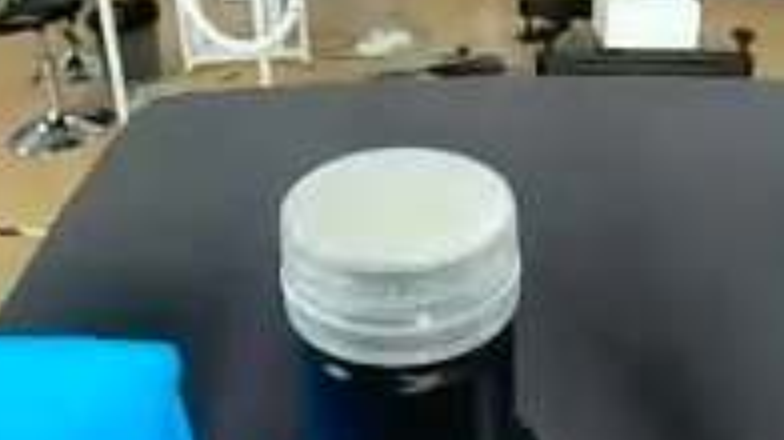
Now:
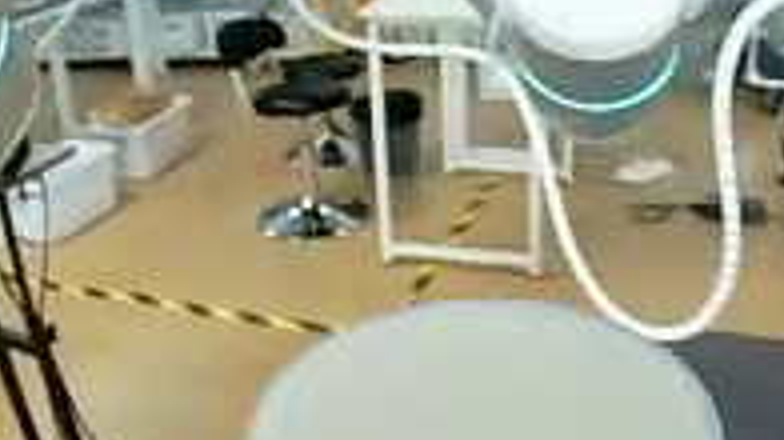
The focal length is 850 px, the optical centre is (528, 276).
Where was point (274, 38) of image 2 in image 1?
out of view
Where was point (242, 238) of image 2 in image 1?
out of view
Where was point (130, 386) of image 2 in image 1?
out of view
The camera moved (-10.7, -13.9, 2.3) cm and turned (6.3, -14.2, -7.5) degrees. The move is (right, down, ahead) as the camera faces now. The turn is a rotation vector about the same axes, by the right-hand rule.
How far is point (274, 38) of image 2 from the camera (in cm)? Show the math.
Match in image 1: out of view, so can't triangulate
Depth ≈ 251.2 cm
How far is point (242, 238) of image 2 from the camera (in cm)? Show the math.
Match in image 1: out of view, so can't triangulate
Depth ≈ 248.6 cm
